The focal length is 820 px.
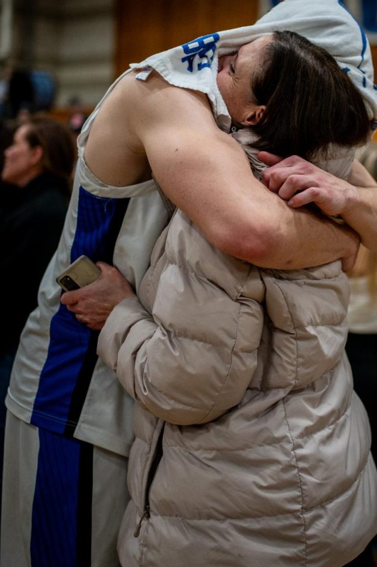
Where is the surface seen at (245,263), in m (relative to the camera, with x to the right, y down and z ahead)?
(0.09, -0.03, 1.30)

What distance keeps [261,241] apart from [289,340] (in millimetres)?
176

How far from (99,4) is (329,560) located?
43.1ft

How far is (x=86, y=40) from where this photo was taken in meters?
13.4

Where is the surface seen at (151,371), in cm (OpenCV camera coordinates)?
(-6, 14, 129)

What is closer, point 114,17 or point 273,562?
point 273,562

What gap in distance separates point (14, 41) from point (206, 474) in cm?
1301

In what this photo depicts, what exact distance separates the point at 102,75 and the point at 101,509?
1229 cm

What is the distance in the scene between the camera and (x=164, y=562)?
1.32 metres

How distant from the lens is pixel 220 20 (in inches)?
474

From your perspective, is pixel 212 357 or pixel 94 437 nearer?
pixel 212 357

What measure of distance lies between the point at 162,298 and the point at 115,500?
45 centimetres

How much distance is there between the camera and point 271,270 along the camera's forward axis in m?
1.32

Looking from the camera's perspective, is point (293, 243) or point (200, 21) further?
point (200, 21)

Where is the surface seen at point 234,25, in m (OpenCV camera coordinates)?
(0.66, -3.68, 11.69)

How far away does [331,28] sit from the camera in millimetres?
1442

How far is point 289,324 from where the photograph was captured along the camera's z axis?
131 cm

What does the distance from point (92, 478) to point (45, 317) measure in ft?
1.06

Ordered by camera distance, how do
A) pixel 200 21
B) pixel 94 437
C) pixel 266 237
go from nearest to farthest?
pixel 266 237 < pixel 94 437 < pixel 200 21

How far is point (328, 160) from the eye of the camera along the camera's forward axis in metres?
1.39

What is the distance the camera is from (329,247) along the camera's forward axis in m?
1.38

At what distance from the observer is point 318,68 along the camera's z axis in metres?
1.32

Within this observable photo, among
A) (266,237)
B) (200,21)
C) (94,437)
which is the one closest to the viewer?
(266,237)
